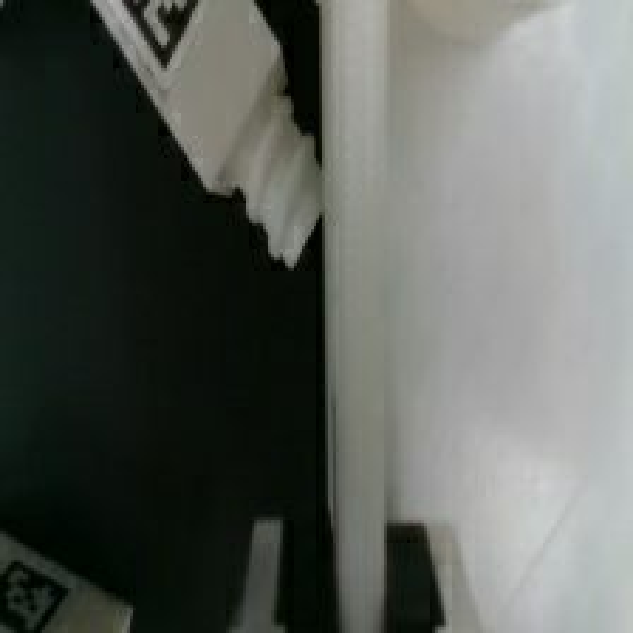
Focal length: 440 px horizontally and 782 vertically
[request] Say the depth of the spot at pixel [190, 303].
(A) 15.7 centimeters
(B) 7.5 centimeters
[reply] (A) 15.7 centimeters
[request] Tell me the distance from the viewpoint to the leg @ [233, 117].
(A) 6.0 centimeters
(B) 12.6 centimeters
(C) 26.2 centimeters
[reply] (B) 12.6 centimeters
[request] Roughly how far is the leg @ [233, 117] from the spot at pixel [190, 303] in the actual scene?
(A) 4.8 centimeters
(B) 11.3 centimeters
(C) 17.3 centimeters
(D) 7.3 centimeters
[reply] (A) 4.8 centimeters
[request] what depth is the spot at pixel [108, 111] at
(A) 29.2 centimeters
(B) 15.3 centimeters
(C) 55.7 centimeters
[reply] (B) 15.3 centimeters
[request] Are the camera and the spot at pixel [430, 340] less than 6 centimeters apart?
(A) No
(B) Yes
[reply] (A) No
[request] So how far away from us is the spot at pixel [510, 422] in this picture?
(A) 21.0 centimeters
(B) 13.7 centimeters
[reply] (B) 13.7 centimeters
